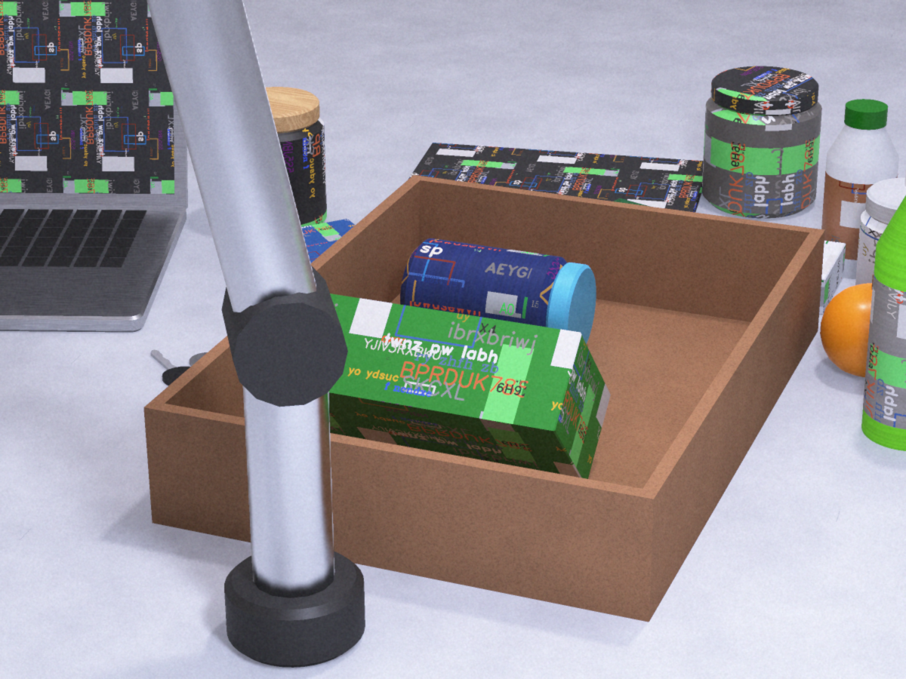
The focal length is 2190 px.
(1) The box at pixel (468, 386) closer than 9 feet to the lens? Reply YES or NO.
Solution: YES
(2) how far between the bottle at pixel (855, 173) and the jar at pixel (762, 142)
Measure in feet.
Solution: That's roughly 0.4 feet.
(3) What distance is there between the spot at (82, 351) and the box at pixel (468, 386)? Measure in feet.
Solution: Approximately 1.2 feet.
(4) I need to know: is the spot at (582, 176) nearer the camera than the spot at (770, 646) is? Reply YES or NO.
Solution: NO
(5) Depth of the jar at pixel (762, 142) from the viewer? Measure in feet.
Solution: Maybe 5.5 feet.
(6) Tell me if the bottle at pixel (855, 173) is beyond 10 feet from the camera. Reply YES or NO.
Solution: NO
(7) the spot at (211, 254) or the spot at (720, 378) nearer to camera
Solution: The spot at (720, 378), it seems.
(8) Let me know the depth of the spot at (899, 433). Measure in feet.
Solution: Roughly 4.4 feet.
